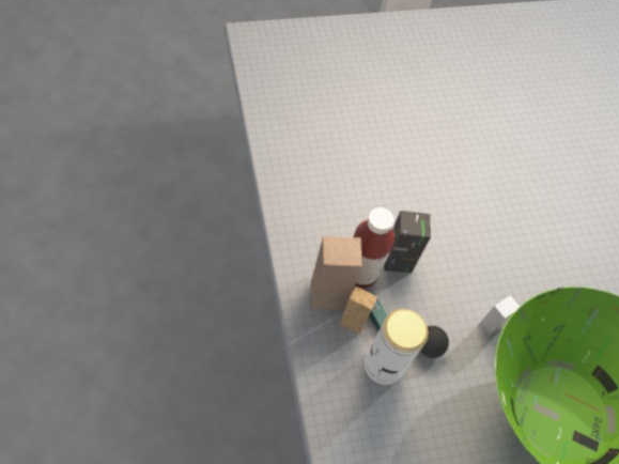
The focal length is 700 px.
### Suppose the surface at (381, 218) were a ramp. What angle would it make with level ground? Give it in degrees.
About 0 deg.

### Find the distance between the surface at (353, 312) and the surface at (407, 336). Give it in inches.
About 4.4in.

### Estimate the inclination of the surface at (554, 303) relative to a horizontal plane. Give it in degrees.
About 63 deg.

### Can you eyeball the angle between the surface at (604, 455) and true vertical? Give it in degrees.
About 33 deg.

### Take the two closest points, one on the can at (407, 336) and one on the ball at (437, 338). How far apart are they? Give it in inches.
About 0.9in.

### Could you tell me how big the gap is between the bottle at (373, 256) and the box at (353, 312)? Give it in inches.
About 1.6in.

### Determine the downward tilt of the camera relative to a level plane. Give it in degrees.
About 60 deg.

